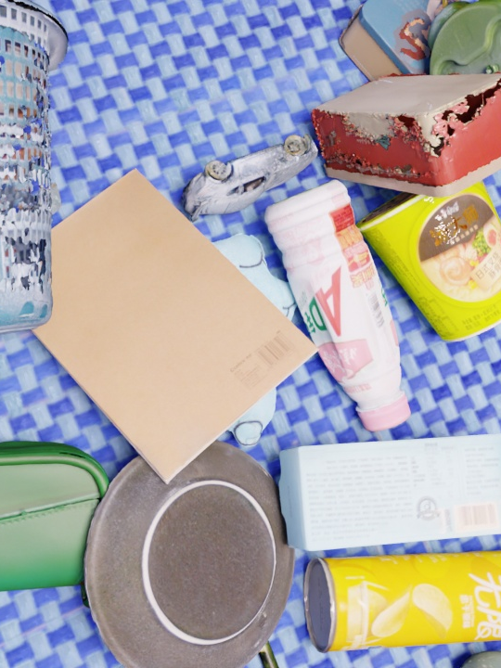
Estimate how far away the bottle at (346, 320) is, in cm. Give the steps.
Opposite edges: (300, 192), (392, 428)
Physical span ≈ 20.0 cm
Apparent span = √((392 − 300)² + (428 − 192)²) = 253 px
Focal length ≈ 850 px
Distance from the camera = focal length × physical span / apparent span = 850 × 20.0 / 253 = 67.2 cm
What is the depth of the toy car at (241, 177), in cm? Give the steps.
Opposite edges: (182, 197), (317, 155)
Physical span ≈ 11.4 cm
Apparent span = √((317 − 182)² + (197 − 155)²) = 141 px
Distance from the camera = focal length × physical span / apparent span = 850 × 11.4 / 141 = 68.7 cm
